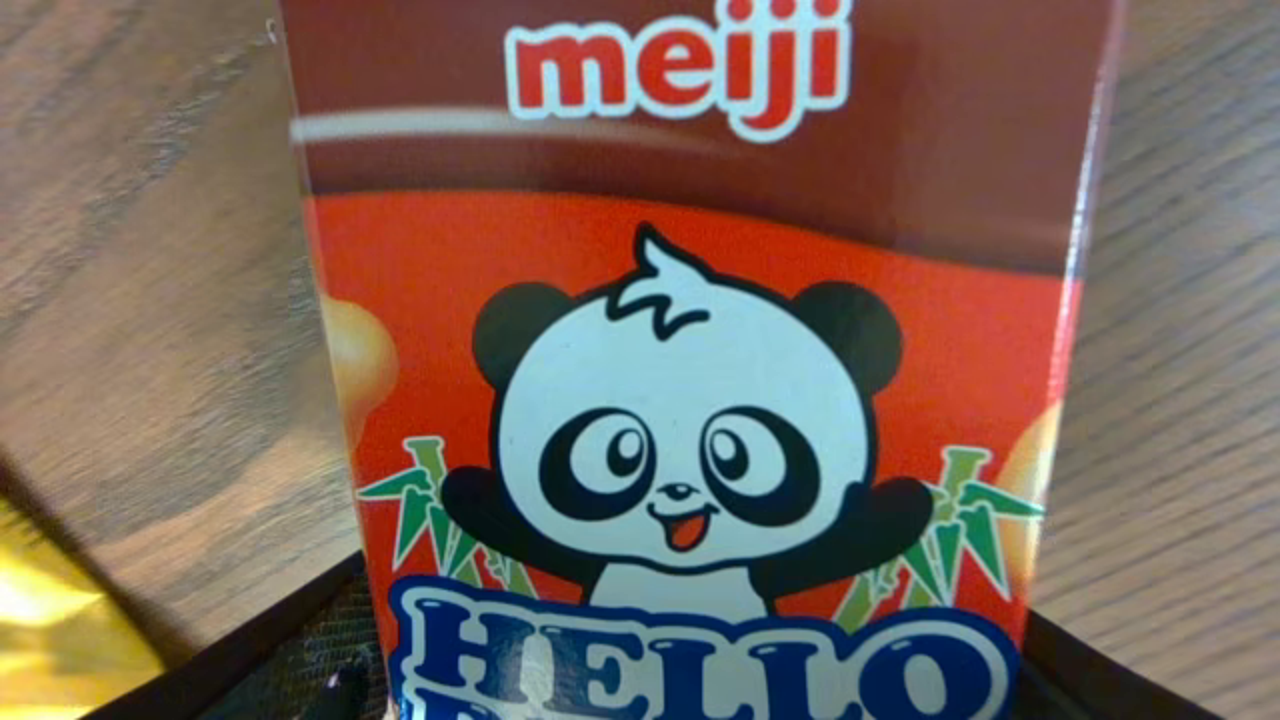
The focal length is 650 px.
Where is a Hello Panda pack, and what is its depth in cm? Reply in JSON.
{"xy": [701, 219], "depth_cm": 4.5}
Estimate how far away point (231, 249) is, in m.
0.09
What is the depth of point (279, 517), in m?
0.10
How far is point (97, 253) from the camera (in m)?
0.09
